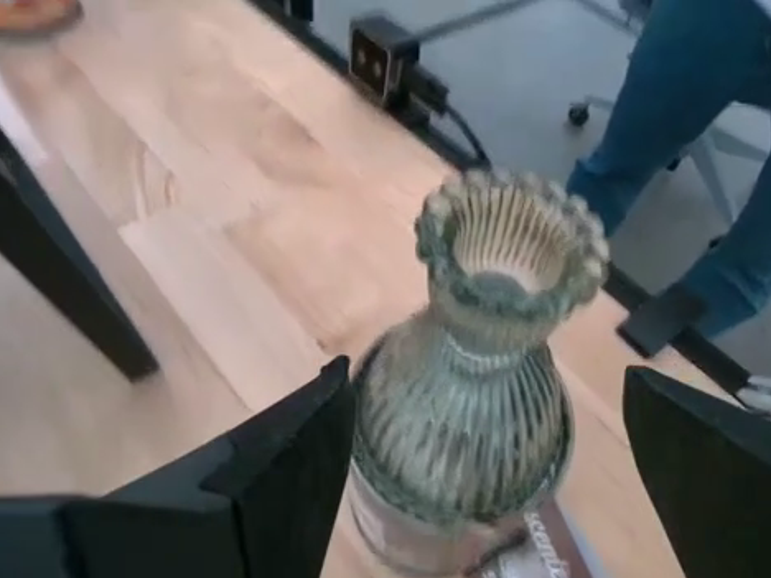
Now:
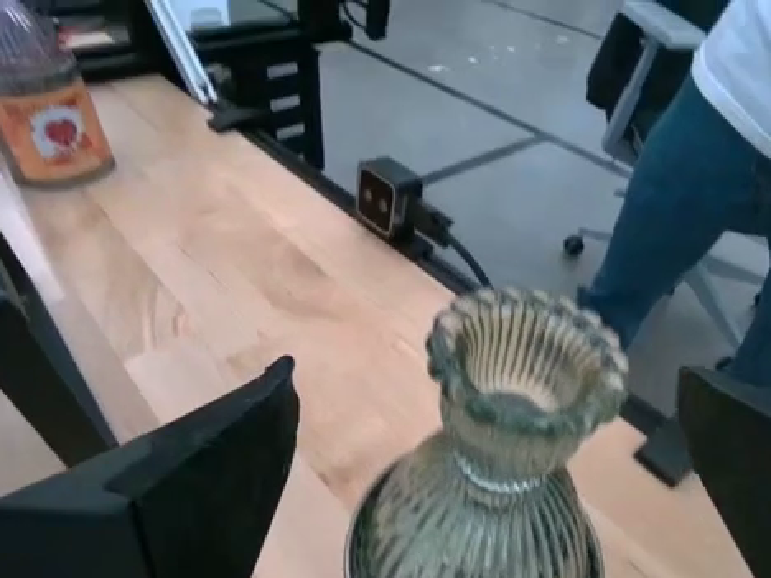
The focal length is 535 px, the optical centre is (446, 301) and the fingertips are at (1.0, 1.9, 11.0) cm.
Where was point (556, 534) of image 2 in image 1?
[531, 401]
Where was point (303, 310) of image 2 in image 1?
[295, 180]
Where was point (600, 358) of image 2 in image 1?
[583, 245]
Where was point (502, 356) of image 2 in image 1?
[489, 239]
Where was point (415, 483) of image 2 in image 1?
[405, 353]
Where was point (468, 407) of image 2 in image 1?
[453, 289]
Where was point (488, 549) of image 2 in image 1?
[469, 411]
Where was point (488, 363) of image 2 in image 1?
[476, 245]
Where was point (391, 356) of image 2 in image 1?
[384, 227]
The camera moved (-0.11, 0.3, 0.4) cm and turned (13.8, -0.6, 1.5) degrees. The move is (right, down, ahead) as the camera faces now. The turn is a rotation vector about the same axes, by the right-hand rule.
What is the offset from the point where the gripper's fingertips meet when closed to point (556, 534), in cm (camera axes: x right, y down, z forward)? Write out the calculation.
Match in image 1: (531, 401)
Lens distortion: small
Corrected for the turn = (531, 401) rotated by (-13.8, 0.6, -1.5) degrees = (548, 541)
Disparity in x = 548 − 556 = -8 px, too small to triangulate
Depth by eye ≈ 12.3 cm
Right of the camera = (x − centre x) × depth / focal length = (556 − 446) × 12.3 / 535 = 2.5 cm
Down from the camera = (y − centre y) × depth / focal length = (534 − 301) × 12.3 / 535 = 5.4 cm
Offset = (right, down, depth) − fingertips = (2.5, 5.4, 12.3) − (1.0, 1.9, 11.0) = (1.5, 3.5, 1.3) cm
Is that point where the fingertips would close? no
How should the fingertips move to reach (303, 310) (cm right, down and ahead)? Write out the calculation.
Match in image 1: (295, 180)
Lens distortion: small
Corrected for the turn = (295, 180) rotated by (-13.8, 0.6, -1.5) degrees = (303, 315)
Disparity in y = 315 − 310 = 5 px, too small to triangulate
Depth by eye ≈ 35.3 cm
Right of the camera = (x − centre x) × depth / focal length = (303 − 446) × 35.3 / 535 = -9.4 cm
Down from the camera = (y − centre y) × depth / focal length = (310 − 301) × 35.3 / 535 = 0.6 cm
Offset = (right, down, depth) − fingertips = (-9.4, 0.6, 35.3) − (1.0, 1.9, 11.0) = (-10.4, -1.3, 24.3) cm
Is that point where the fingertips would close? no
